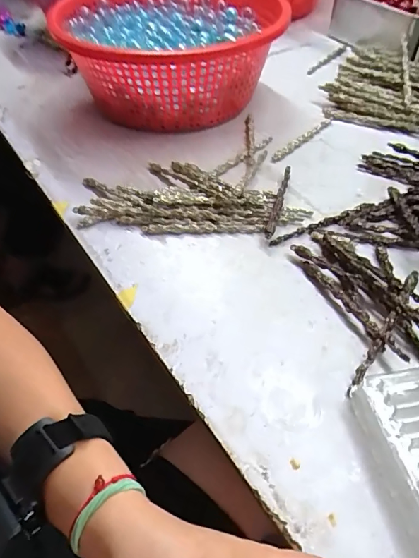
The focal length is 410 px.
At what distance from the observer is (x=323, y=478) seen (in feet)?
1.025

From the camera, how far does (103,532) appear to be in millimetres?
223

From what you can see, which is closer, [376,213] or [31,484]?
[31,484]

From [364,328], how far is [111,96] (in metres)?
0.496

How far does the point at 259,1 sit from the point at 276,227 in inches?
16.28

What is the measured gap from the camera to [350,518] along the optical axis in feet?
0.961

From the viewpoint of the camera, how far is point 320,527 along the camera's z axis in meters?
0.288

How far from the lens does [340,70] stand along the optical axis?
74.0cm

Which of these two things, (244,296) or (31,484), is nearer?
(31,484)

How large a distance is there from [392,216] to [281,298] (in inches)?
7.65

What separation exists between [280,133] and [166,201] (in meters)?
0.366

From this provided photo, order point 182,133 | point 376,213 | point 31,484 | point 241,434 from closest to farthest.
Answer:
point 31,484
point 241,434
point 376,213
point 182,133

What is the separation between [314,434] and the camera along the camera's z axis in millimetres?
335

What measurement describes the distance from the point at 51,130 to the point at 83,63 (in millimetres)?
119

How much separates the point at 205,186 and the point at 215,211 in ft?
0.133

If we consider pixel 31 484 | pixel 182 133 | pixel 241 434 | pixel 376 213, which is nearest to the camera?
pixel 31 484

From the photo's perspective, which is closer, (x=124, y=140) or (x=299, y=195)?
(x=299, y=195)

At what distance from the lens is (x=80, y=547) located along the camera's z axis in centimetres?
24.0

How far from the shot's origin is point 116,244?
19.55 inches

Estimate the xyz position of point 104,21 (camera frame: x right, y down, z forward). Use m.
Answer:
(-0.172, -0.420, 0.685)

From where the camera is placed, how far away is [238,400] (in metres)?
0.356

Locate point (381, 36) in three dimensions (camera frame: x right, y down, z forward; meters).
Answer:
(0.358, -0.504, 0.884)

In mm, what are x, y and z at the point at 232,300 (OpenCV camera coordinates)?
(24, 23, 435)
